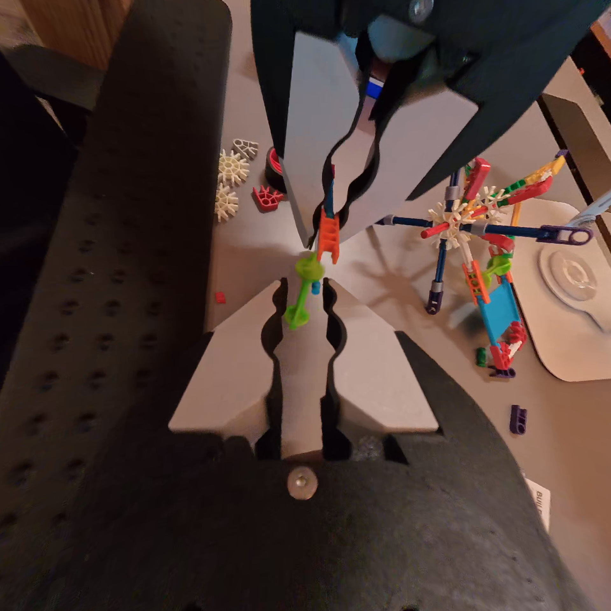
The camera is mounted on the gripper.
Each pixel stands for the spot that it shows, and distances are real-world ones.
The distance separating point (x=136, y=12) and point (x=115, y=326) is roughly 0.322 m.
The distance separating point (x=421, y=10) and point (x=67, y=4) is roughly 0.747 m.
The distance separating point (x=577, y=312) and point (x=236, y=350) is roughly 0.379 m.
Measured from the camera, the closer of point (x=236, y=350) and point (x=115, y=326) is point (x=236, y=350).
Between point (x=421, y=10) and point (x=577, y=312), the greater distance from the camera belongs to point (x=577, y=312).
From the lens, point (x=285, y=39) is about 0.080 m away.
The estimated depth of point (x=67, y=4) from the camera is 0.453 m.
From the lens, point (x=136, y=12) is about 0.254 m away.
